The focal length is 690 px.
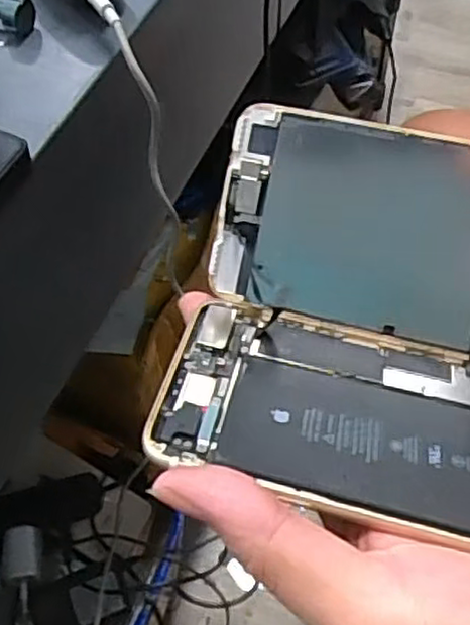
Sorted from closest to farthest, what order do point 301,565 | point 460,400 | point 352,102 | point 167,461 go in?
1. point 301,565
2. point 167,461
3. point 460,400
4. point 352,102

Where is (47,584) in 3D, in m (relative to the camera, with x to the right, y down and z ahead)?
(-0.175, 0.251, 0.656)

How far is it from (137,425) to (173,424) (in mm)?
525

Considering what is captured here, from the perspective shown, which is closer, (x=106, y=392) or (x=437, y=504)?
(x=437, y=504)

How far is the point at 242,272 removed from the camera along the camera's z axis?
0.26m

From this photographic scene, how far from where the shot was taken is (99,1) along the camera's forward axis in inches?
11.74

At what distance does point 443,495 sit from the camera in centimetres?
21.1

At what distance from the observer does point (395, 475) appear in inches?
8.44

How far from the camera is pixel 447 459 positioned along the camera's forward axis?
8.68 inches

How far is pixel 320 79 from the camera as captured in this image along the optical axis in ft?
2.73

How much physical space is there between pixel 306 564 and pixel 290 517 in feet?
0.04

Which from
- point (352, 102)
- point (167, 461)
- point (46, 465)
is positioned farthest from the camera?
point (352, 102)

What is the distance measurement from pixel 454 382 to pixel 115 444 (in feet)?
1.77

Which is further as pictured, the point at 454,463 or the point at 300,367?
the point at 300,367

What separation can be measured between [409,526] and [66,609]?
0.53 metres

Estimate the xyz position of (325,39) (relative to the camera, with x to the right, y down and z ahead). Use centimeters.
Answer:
(10.9, -32.9, 81.0)

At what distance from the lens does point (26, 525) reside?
0.65 meters

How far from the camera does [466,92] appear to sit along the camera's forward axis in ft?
4.20

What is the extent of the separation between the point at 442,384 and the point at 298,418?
0.06 metres

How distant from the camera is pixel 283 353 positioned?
9.74 inches

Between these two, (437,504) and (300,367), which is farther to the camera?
(300,367)

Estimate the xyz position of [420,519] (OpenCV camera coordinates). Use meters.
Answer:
(0.052, 0.058, 0.205)
